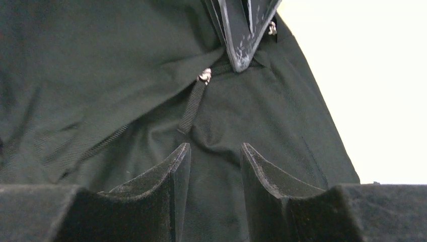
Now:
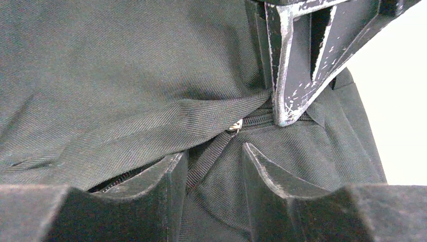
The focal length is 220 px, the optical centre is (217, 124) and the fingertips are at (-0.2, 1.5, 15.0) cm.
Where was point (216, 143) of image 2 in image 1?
[196, 91]
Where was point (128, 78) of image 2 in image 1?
[121, 56]
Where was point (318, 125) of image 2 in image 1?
[266, 68]
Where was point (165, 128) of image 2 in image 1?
[156, 85]
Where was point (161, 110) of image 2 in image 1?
[151, 74]
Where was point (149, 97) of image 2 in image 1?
[141, 66]
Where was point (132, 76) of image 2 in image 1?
[124, 54]
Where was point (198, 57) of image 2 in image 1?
[169, 33]
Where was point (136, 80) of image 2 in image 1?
[128, 57]
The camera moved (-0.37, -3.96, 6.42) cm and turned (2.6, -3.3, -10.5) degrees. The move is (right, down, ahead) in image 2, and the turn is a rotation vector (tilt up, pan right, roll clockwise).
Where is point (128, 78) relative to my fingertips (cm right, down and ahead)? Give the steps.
In image 1: (121, 56)
Lens distortion: small
Corrected for the turn = (121, 56) rotated by (-2.6, 3.3, 10.5) degrees = (149, 53)
Parallax in y = 53 - 78 = -25 px
Pixels from centre = 53 - 124 = -71 px
Depth = (focal length * move down - pixels from centre * move ahead) / parallax = (220 * (-3.96) - (-71) * 6.42) / (-25) = (-871.2 - (-455.82)) / (-25) = -415.38 / (-25) = 16.6 cm
Right of the camera = (x - centre x) * depth / focal length = (128 - 217) * 16.6 / 220 = -6.7 cm
Down from the camera = (y - centre y) * depth / focal length = (78 - 124) * 16.6 / 220 = -3.5 cm
From the fingertips = (right, down, depth) - fingertips = (-6.7, -3.5, 16.6) - (-0.2, 1.5, 15.0) = (-6.5, -5.0, 1.6) cm
Between the fingers? no
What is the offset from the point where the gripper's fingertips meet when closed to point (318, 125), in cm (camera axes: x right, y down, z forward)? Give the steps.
In image 1: (266, 68)
Lens distortion: small
Corrected for the turn = (266, 68) rotated by (-2.6, 3.3, 10.5) degrees = (287, 89)
Parallax in y = 89 - 125 = -36 px
Pixels from centre = 89 - 124 = -35 px
Depth = (focal length * move down - pixels from centre * move ahead) / parallax = (220 * (-3.96) - (-35) * 6.42) / (-36) = (-871.2 - (-224.7)) / (-36) = -646.5 / (-36) = 18.0 cm
Right of the camera = (x - centre x) * depth / focal length = (318 - 217) * 18.0 / 220 = 8.3 cm
Down from the camera = (y - centre y) * depth / focal length = (125 - 124) * 18.0 / 220 = 0.1 cm
From the fingertips = (right, down, depth) - fingertips = (8.3, 0.1, 18.0) - (-0.2, 1.5, 15.0) = (8.5, -1.4, 3.0) cm
Between the fingers? no
